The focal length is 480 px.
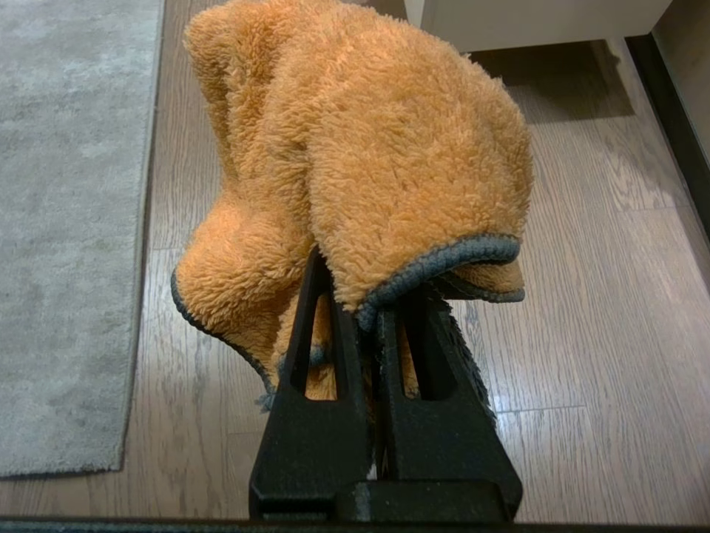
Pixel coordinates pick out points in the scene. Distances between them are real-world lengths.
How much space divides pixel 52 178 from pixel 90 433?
45.9 centimetres

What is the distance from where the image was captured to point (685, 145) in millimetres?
836

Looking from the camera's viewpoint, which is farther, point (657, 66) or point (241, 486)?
point (657, 66)

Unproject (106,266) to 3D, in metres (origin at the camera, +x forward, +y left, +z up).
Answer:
(0.744, 0.411, 0.001)

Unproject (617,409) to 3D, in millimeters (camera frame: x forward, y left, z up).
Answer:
(702, -370, -203)

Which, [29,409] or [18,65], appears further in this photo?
[18,65]

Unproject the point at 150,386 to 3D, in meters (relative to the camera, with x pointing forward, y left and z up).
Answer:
(0.687, 0.309, -0.178)

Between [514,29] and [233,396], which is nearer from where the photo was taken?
[233,396]

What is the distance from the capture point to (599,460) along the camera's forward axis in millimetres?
676

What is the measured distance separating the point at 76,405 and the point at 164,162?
17.00 inches

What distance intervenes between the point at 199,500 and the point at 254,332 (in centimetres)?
60.3

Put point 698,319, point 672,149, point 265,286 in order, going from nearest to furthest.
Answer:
point 265,286 < point 698,319 < point 672,149

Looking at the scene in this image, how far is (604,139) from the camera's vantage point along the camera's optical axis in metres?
0.880

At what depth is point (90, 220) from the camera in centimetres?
77.6

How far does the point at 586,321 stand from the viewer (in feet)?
2.461

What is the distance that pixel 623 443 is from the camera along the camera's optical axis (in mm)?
686

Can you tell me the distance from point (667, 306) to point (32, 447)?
0.967m

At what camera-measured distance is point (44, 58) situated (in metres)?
0.907

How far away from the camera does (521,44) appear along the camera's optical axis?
2.636 ft

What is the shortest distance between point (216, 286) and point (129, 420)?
0.641 meters

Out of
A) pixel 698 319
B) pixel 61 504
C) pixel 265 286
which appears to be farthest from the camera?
pixel 698 319

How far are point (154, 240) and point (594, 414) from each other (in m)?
0.727

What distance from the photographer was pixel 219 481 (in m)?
0.644
